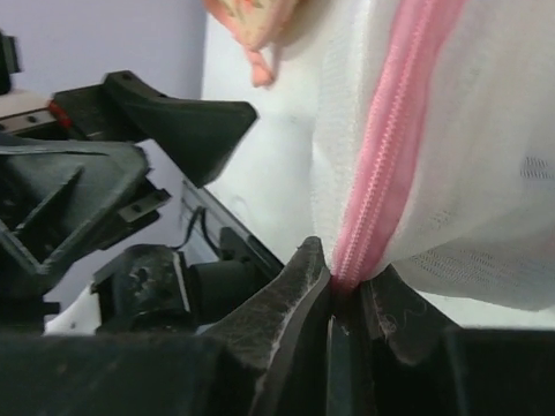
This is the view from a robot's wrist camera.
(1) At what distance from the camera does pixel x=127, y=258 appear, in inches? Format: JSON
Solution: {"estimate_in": 19.0}
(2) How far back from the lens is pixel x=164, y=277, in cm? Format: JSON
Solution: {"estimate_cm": 47.3}
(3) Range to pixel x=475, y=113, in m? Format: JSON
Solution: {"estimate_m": 0.111}
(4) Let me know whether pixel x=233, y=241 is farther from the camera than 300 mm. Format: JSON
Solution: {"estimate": true}
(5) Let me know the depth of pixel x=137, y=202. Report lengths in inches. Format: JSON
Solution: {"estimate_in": 12.8}
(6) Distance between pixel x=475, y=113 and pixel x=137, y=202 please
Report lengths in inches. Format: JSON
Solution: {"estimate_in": 9.9}
